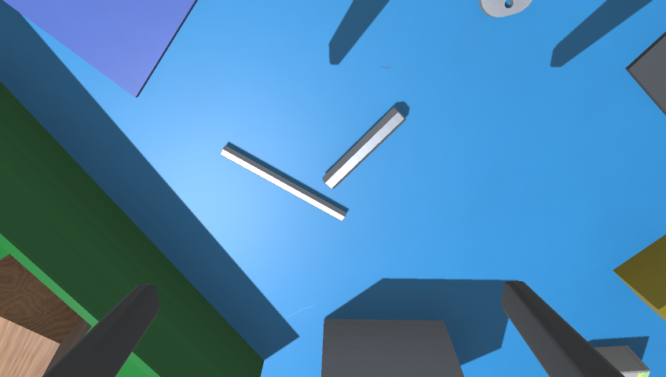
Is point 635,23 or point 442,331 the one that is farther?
point 442,331

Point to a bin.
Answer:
(104, 256)

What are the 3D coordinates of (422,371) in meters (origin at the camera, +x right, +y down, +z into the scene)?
(0.052, 0.105, 0.209)

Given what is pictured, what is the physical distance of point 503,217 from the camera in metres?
0.22

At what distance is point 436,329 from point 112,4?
0.844 feet

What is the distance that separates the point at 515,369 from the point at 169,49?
12.01 inches

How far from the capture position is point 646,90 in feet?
0.61

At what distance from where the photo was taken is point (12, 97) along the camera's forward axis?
0.19m

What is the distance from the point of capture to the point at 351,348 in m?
0.23

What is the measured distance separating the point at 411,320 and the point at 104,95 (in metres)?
0.23

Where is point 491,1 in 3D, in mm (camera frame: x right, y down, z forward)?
(73, -87, 169)

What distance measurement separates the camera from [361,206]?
8.48 inches

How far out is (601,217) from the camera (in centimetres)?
21.6

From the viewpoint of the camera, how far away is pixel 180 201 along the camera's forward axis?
216mm

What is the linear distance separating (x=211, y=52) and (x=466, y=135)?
139 millimetres

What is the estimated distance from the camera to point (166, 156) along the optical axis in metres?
0.20

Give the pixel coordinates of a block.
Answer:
(33, 323)

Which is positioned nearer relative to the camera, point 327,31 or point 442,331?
point 327,31
